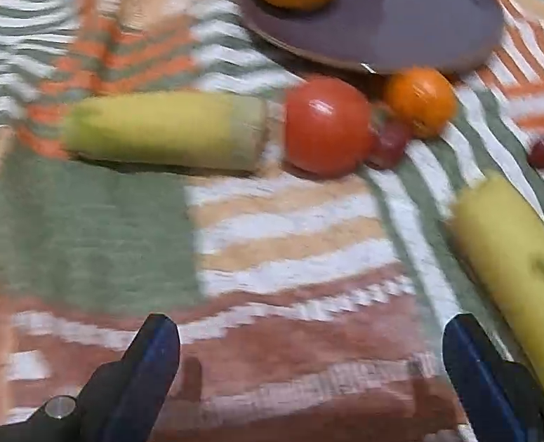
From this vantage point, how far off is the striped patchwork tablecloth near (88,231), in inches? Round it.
8
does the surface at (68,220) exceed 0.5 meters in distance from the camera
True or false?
false
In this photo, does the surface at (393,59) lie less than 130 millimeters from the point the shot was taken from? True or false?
false
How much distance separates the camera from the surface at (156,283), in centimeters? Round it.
18
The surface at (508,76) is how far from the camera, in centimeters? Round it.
24
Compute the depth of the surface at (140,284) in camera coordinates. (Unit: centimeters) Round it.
18
